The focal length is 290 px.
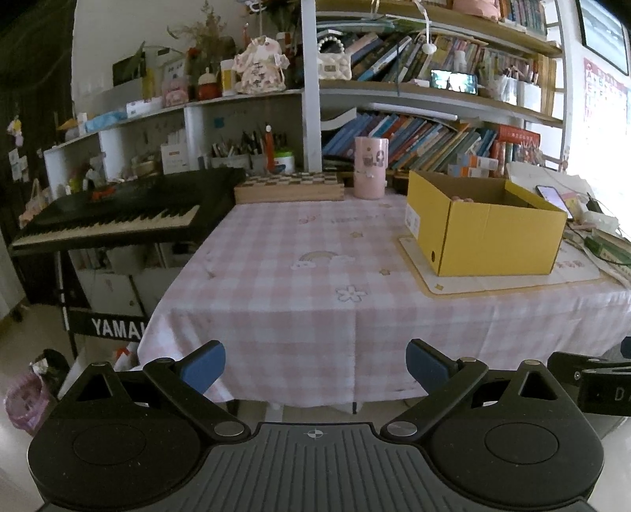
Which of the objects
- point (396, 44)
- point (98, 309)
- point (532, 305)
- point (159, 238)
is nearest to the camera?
point (532, 305)

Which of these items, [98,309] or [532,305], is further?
[98,309]

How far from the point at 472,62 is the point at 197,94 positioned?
0.921m

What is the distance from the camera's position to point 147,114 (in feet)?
2.607

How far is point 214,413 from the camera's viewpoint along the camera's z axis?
0.213 feet

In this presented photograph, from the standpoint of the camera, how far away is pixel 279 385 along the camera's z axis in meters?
0.436

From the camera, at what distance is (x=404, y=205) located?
2.334ft

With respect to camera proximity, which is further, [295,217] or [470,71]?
[470,71]

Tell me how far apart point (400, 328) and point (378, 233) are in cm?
23.6

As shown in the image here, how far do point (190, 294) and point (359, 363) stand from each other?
261 millimetres

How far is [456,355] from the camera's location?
15.50 inches

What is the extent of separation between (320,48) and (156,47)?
0.740m

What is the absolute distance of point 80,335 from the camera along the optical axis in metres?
0.945

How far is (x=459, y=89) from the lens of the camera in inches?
28.32

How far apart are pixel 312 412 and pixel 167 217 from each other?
32.40 inches

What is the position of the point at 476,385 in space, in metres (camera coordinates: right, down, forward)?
(0.048, 0.034, 0.075)

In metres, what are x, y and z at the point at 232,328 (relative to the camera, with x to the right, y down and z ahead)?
(-0.113, 0.076, 0.376)

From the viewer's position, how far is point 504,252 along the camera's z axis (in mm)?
387

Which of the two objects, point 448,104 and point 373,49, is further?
point 448,104

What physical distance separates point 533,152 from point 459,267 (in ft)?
2.753

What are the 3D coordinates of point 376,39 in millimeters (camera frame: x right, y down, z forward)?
(182, -713, 685)

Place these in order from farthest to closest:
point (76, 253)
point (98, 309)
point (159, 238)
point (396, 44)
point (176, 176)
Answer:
1. point (98, 309)
2. point (76, 253)
3. point (176, 176)
4. point (396, 44)
5. point (159, 238)

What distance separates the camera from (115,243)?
62.6cm
